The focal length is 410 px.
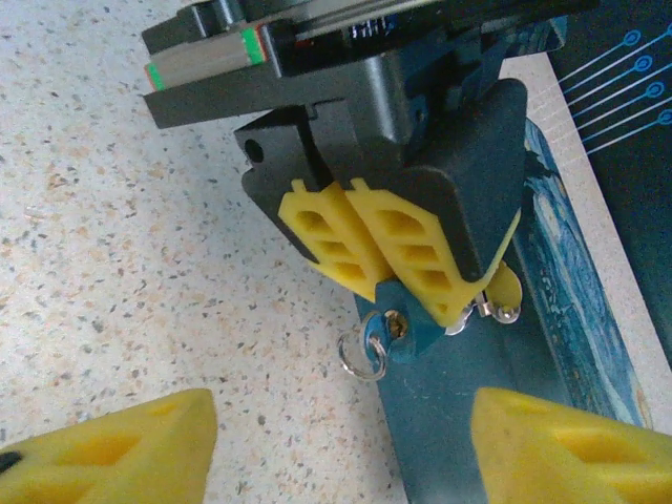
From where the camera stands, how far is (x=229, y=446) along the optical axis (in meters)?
0.154

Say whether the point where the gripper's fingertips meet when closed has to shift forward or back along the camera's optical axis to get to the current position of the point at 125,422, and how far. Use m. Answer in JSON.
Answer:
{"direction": "back", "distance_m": 0.019}

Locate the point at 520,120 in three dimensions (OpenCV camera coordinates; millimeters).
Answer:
(47, -35, 105)

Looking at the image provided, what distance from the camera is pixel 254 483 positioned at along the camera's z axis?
15.5 centimetres

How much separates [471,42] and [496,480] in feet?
0.309

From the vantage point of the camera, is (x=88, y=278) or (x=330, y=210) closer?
(x=330, y=210)

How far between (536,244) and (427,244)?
0.096 m

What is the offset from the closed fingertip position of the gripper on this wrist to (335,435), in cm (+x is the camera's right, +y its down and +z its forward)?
(-0.2, 4.5, 8.9)

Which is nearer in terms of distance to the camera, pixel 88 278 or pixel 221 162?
pixel 88 278

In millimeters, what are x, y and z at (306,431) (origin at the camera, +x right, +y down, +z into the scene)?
(-13, 74, 174)

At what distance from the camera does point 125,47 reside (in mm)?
178

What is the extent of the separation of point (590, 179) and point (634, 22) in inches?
7.75

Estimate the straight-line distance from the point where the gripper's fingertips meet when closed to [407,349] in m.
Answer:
0.032

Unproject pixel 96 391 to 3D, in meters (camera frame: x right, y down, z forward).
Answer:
(-0.079, 0.044, 0.134)

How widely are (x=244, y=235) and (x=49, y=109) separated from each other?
86mm

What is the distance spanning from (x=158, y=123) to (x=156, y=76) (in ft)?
0.043

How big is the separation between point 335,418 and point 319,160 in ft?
0.432

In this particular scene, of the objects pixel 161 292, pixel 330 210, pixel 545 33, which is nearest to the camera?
pixel 330 210

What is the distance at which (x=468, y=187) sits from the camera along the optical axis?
0.081 metres

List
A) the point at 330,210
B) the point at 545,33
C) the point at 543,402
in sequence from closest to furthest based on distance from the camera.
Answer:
1. the point at 543,402
2. the point at 330,210
3. the point at 545,33

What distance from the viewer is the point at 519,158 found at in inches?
4.12

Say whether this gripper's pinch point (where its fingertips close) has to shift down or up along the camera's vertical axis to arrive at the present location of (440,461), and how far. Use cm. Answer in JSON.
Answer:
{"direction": "down", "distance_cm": 5.2}

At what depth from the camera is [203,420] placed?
0.282ft

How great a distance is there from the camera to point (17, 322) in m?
0.127

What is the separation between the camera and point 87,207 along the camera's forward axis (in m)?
0.149

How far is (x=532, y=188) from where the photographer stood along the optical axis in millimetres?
186

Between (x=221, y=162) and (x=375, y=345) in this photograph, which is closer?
(x=375, y=345)
